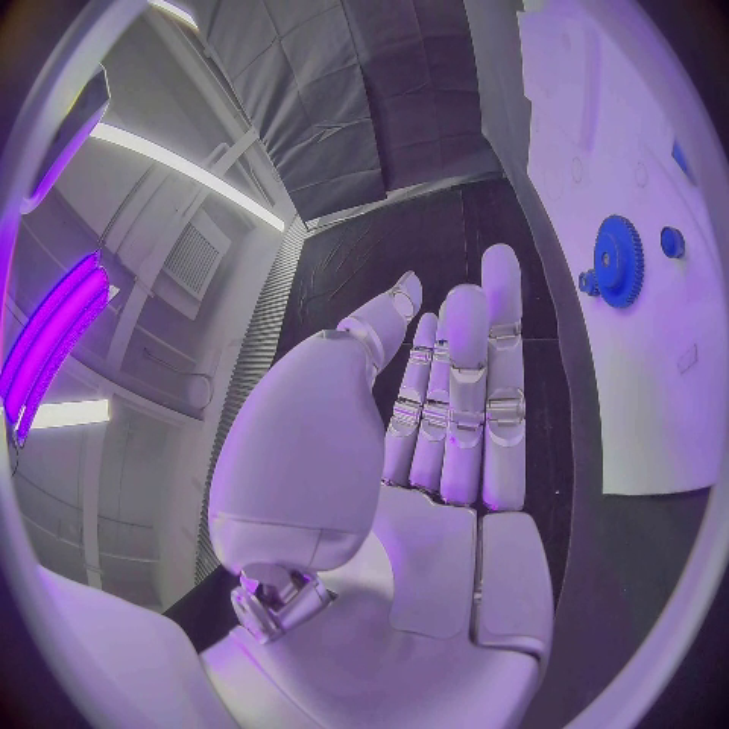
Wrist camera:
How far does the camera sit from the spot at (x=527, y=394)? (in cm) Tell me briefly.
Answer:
That's 55.9 centimeters.
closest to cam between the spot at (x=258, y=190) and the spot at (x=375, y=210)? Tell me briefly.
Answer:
It's the spot at (x=375, y=210).
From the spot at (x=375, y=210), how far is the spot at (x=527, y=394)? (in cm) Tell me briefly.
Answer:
~117.3 centimeters
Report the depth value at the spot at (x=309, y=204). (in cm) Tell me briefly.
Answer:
Somewhere near 124.6 centimeters.
